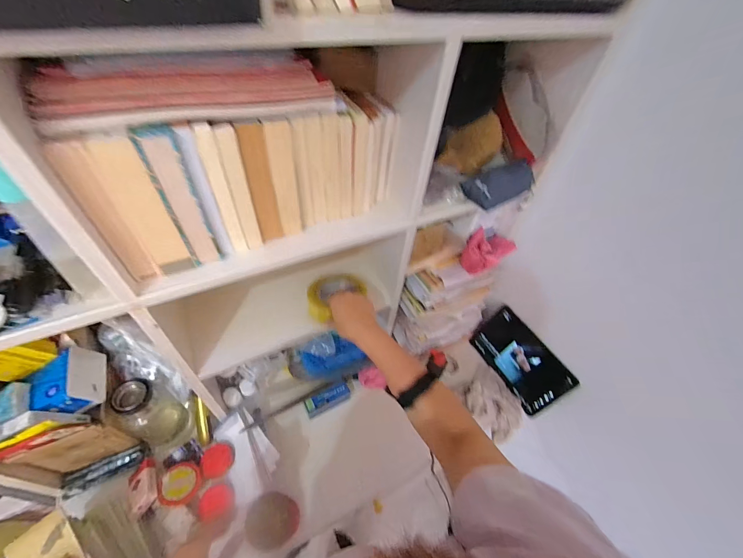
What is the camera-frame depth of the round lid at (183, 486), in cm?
62.5
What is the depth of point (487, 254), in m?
0.700
